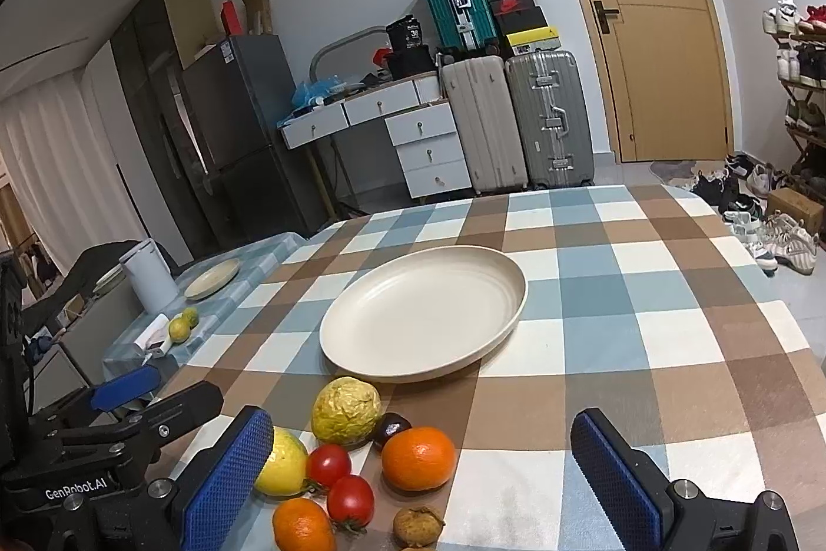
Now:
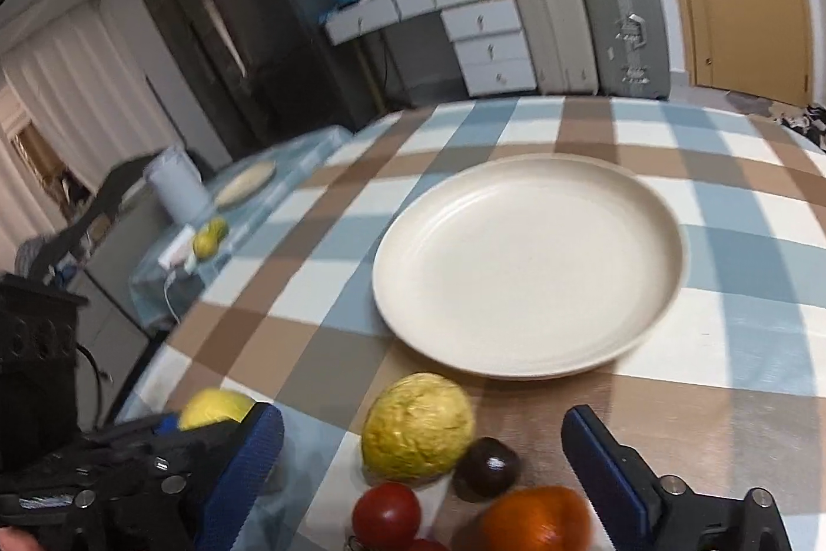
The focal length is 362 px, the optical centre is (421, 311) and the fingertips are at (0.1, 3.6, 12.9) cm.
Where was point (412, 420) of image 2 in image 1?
[339, 395]
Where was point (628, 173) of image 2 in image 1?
[497, 251]
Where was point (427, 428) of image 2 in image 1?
[348, 399]
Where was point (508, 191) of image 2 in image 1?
[415, 274]
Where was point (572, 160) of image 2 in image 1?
[462, 249]
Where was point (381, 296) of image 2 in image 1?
[326, 346]
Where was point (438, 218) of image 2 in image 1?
[367, 296]
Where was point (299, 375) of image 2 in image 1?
[269, 404]
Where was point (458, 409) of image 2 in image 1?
[368, 391]
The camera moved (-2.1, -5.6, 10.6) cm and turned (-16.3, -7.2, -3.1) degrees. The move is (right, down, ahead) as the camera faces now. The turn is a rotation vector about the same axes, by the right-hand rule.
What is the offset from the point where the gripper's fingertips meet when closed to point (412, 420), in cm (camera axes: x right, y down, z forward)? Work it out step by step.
In image 1: (339, 395)
Lens distortion: small
Corrected for the turn = (339, 395) rotated by (16.3, 7.2, 3.1) degrees = (386, 287)
Disparity in y = 287 - 420 = -133 px
Pixels from centre = 287 - 311 = -24 px
Depth = (focal length * move down - pixels from centre * move ahead) / disparity = (362 * (-5.6) - (-24) * 10.6) / (-133) = (-2027.2 - (-254.4)) / (-133) = -1772.8 / (-133) = 13.3 cm
Right of the camera ≈ -0.4 cm
Down from the camera ≈ 4.2 cm
From the fingertips = (right, down, depth) - fingertips = (-0.4, 4.2, 13.3) - (0.1, 3.6, 12.9) = (-0.5, 0.6, 0.4) cm
Would closing now pinch that exact spot? yes
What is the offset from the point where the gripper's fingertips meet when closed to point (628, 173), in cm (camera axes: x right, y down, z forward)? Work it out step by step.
In image 1: (497, 251)
Lens distortion: too large to triangulate
Estimated depth ≈ 21.7 cm
Right of the camera ≈ 14.9 cm
Down from the camera ≈ -10.0 cm
From the fingertips = (right, down, depth) - fingertips = (14.9, -10.0, 21.7) - (0.1, 3.6, 12.9) = (14.8, -13.6, 8.8) cm
Would closing now pinch that exact spot? no
